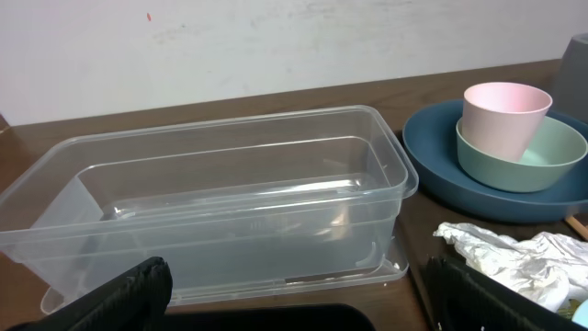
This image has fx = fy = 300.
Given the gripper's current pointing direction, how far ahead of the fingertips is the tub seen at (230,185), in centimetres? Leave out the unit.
25.0
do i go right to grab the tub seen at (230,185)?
no
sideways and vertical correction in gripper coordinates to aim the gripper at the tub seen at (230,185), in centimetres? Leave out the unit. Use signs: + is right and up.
-8.2, -11.2
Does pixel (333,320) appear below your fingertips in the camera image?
yes
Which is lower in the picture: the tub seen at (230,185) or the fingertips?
the fingertips
